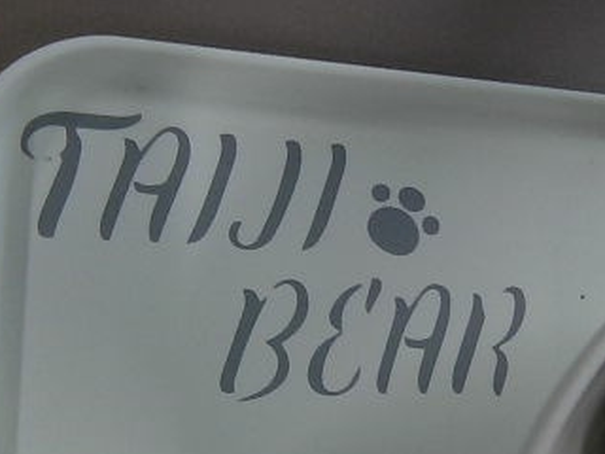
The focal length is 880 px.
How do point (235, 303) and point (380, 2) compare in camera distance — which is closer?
point (235, 303)

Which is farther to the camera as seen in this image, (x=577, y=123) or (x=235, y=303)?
(x=577, y=123)

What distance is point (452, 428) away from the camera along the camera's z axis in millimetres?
242

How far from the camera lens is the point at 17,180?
0.755 feet

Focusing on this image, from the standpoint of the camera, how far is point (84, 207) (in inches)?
9.15

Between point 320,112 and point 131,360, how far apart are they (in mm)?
83

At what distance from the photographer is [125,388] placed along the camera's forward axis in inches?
8.96

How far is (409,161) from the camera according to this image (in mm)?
251

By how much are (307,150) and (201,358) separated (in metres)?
0.063

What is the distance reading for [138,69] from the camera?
237mm

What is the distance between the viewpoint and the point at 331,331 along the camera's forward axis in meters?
0.240

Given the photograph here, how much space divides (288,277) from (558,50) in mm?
110

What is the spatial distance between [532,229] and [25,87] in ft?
0.469

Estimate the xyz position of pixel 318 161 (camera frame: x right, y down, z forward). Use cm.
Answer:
(0.5, -1.8, 24.6)

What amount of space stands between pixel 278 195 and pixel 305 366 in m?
0.047

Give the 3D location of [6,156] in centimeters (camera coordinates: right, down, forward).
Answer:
(-7.3, -1.8, 23.0)

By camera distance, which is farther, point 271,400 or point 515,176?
point 515,176

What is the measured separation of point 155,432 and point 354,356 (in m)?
0.055

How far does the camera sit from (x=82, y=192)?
0.764 feet

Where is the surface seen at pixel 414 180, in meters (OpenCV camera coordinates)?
(0.032, -0.013, 0.250)

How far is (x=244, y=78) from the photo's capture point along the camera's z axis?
24.2 centimetres
